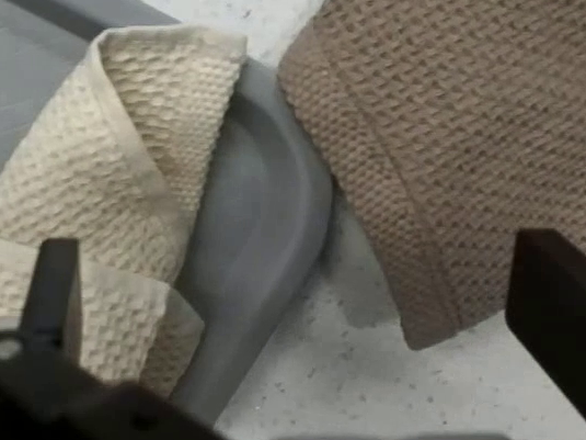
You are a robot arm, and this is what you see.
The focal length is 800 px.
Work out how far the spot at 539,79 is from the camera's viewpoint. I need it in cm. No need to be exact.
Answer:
27
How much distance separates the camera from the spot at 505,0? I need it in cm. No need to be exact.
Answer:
26
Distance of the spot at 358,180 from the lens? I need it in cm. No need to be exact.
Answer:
26
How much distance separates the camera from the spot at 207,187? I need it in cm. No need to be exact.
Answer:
28
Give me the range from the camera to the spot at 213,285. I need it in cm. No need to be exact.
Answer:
30
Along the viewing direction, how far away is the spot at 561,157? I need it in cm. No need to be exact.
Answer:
29
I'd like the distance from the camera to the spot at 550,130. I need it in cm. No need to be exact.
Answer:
28
